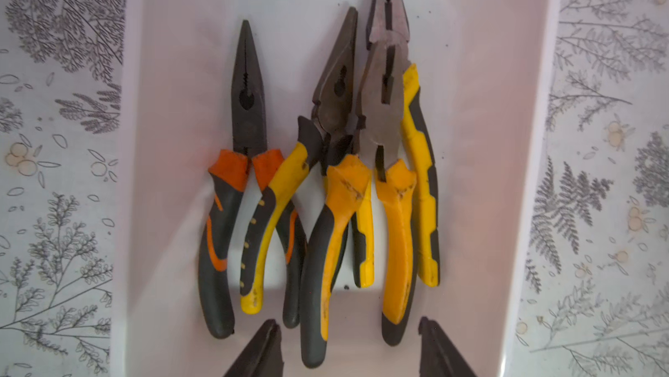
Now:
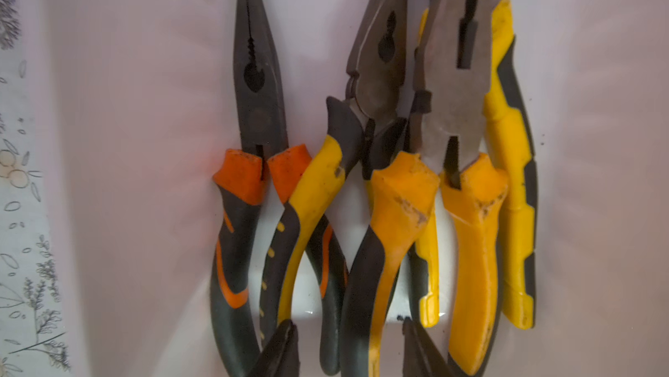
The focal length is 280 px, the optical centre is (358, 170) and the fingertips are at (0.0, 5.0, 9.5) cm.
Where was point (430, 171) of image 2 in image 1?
[364, 166]
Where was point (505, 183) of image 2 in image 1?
[414, 178]
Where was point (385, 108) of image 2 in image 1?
[337, 126]
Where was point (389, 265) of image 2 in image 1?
[337, 227]
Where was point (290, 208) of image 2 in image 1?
[268, 190]
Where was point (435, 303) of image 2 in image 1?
[370, 267]
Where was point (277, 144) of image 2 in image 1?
[259, 147]
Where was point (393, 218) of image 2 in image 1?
[340, 195]
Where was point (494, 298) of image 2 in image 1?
[410, 261]
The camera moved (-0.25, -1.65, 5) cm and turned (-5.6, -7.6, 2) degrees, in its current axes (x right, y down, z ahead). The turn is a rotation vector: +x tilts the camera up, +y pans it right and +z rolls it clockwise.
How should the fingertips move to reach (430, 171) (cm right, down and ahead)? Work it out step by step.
Match in image 1: (364, 166)
Lens distortion: small
Without the rotation = (364, 166) rotated by (5.6, 7.6, -2) degrees = (401, 137)
Parallax in y = 137 - 171 = -34 px
Pixels from centre = 137 - 170 = -33 px
Depth = (focal length * move down - pixels from centre * move ahead) / parallax = (280 * (-1.65) - (-33) * 5) / (-34) = (-462 - (-165)) / (-34) = -297 / (-34) = 8.7 cm
Right of the camera = (x - centre x) * depth / focal length = (430 - 358) * 8.7 / 280 = 2.2 cm
Down from the camera = (y - centre y) * depth / focal length = (171 - 170) * 8.7 / 280 = 0.0 cm
From the fingertips = (right, down, depth) - fingertips = (2.2, 0.0, 8.7) - (0.0, 5.0, 9.5) = (2.2, -5.0, -0.8) cm
Between the fingers? no
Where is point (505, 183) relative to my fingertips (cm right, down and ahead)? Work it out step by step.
Match in image 1: (414, 178)
Lens distortion: small
Without the rotation = (414, 178) rotated by (5.6, 7.6, -2) degrees = (454, 148)
Parallax in x = 454 - 505 = -51 px
Pixels from centre = 454 - 358 = 96 px
Depth = (focal length * move right - pixels from centre * move ahead) / parallax = (280 * (-0.25) - 96 * 5) / (-51) = (-70 - 480) / (-51) = -550 / (-51) = 10.8 cm
Right of the camera = (x - centre x) * depth / focal length = (505 - 358) * 10.8 / 280 = 5.7 cm
Down from the camera = (y - centre y) * depth / focal length = (183 - 170) * 10.8 / 280 = 0.5 cm
From the fingertips = (right, down, depth) - fingertips = (5.7, 0.5, 10.8) - (0.0, 5.0, 9.5) = (5.7, -4.5, 1.3) cm
Between the fingers? no
